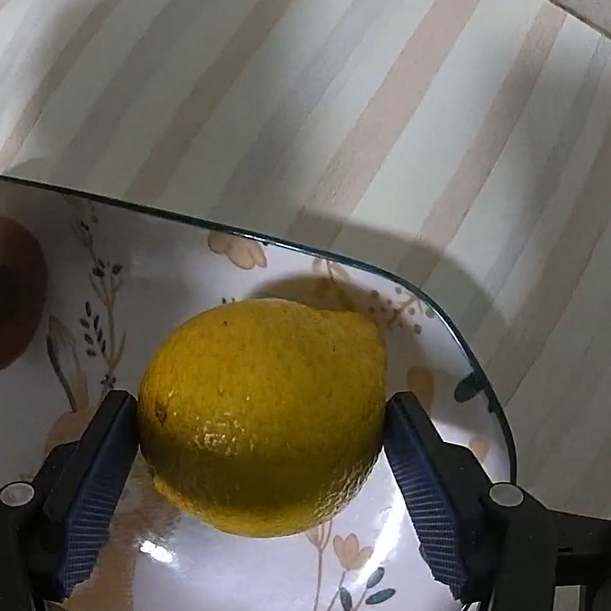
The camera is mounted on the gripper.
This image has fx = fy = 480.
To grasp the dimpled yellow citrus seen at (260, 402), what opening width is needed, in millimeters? 55 millimeters
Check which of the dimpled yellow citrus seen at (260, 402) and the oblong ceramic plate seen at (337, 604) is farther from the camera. the oblong ceramic plate
